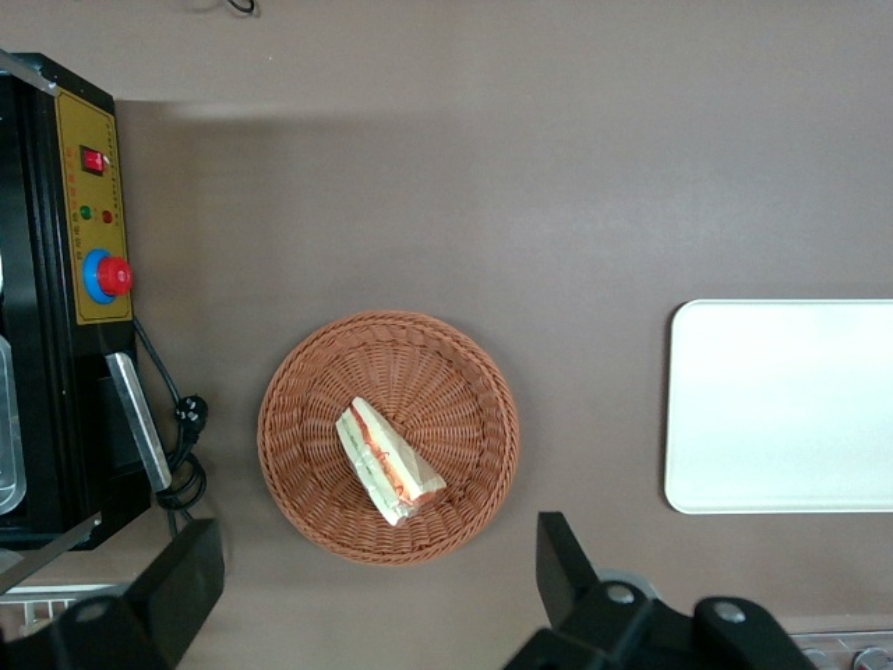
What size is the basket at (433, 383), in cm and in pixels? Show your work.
True size ≈ 29.0 cm
Edges: (258, 438), (518, 438)
Size in the image = 518 − 258 = 260 px
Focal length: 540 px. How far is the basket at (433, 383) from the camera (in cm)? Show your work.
Distance from the camera = focal length × true size / size in the image = 540 × 29.0 / 260 = 60.2 cm
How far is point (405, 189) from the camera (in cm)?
63.4
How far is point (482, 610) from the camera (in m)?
0.69
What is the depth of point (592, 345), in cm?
65.5
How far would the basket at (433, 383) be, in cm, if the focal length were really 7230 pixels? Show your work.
Distance from the camera = focal length × true size / size in the image = 7230 × 29.0 / 260 = 806.4 cm
